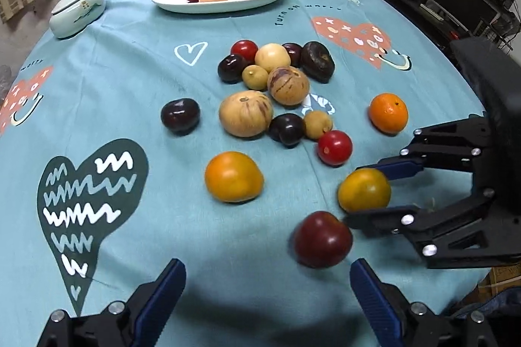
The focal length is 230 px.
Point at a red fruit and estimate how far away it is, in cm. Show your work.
Position in the image: (335, 146)
Edges: (323, 134), (346, 160)
Apparent size = sqrt((346 - 323)**2 + (160 - 134)**2) = 35 px
Actual size ~ 2.8 cm
Depth = focal length * actual size / apparent size = 230 * 2.8 / 35 = 18.4 cm
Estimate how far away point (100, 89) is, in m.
0.203
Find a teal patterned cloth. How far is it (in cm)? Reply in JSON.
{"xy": [89, 197], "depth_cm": 15.7}
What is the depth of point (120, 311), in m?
0.065
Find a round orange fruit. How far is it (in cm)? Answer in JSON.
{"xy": [387, 112], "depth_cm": 19.8}
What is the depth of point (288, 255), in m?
0.166
